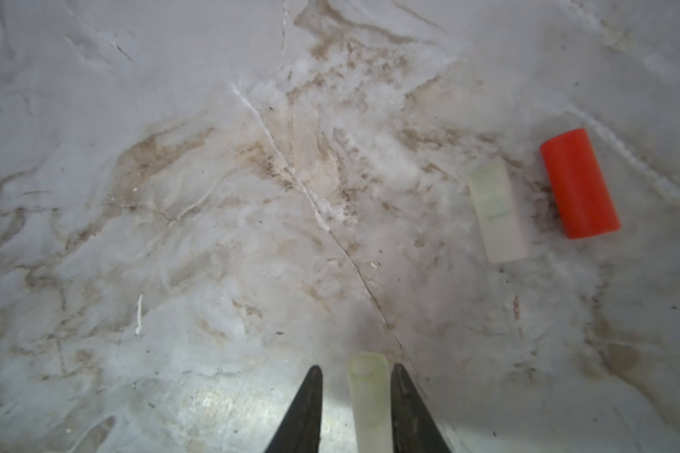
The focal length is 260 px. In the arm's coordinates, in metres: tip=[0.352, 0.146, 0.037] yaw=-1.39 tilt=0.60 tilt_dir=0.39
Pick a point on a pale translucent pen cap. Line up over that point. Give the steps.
Pale translucent pen cap: at (368, 402)
Where the gripper would land: (360, 357)
Error right in the image ≈ 0.003 m
Error up in the image ≈ -0.017 m
Image right, in the arm's axes = (cos(yaw), sin(yaw)) = (cos(-1.39), sin(-1.39)) = (0.180, -0.984)
Image up, in the arm's axes = (-sin(yaw), cos(yaw)) = (0.984, 0.180)
Move = error right × image right + error up × image up = 0.003 × (0.180, -0.984) + (-0.017) × (0.984, 0.180) = (-0.016, -0.006) m
Target = tip + move = (0.352, 0.146) + (-0.016, -0.006) = (0.336, 0.140) m
Distance to move = √((-0.016)² + (-0.006)²) = 0.017 m
Lined up before moving (within 0.02 m)? 0.017 < 0.02, so yes
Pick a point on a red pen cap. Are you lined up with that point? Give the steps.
Red pen cap: at (577, 183)
Where the gripper would land: (360, 357)
Error right in the image ≈ 0.084 m
Error up in the image ≈ 0.067 m
Image right, in the arm's axes = (cos(yaw), sin(yaw)) = (cos(-1.39), sin(-1.39)) = (0.180, -0.984)
Image up, in the arm's axes = (-sin(yaw), cos(yaw)) = (0.984, 0.180)
Move = error right × image right + error up × image up = 0.084 × (0.180, -0.984) + 0.067 × (0.984, 0.180) = (0.081, -0.071) m
Target = tip + move = (0.352, 0.146) + (0.081, -0.071) = (0.433, 0.075) m
Distance to move = √(0.081² + (-0.071)²) = 0.108 m
Lined up (within 0.02 m)? 0.108 ≥ 0.02, so no
